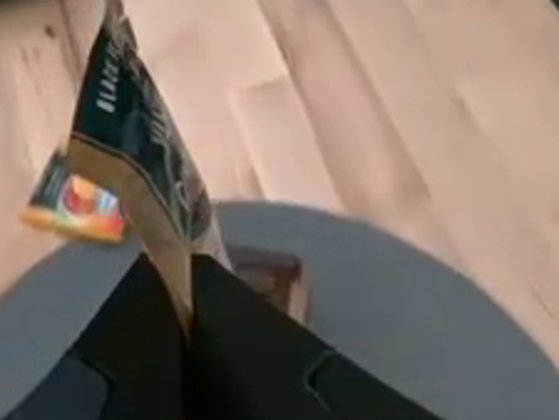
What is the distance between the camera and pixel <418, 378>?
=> 45.8 centimeters
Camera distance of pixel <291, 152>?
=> 52.6 centimeters
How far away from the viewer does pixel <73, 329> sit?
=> 47.1 centimeters
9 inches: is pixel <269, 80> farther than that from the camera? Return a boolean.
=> True
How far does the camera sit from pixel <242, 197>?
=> 51.2 centimeters
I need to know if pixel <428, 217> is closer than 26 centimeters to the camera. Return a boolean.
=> False
